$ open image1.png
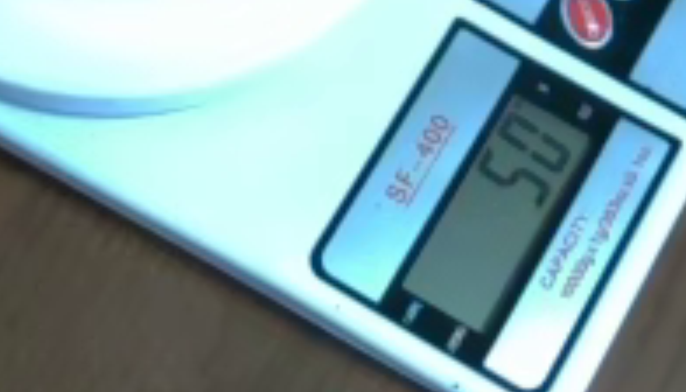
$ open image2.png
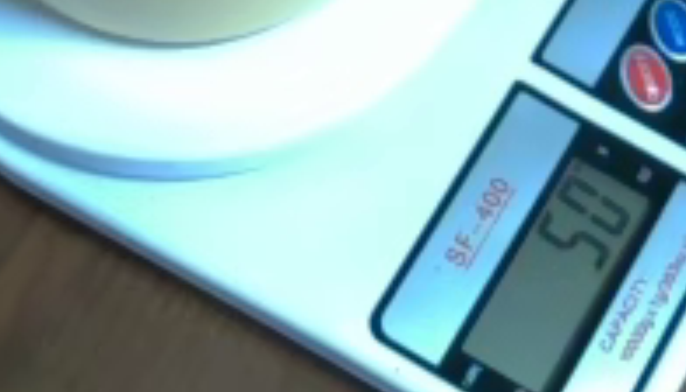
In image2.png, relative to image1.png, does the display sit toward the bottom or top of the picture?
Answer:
bottom
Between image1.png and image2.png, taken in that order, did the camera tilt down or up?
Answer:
up
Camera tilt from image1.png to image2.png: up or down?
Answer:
up
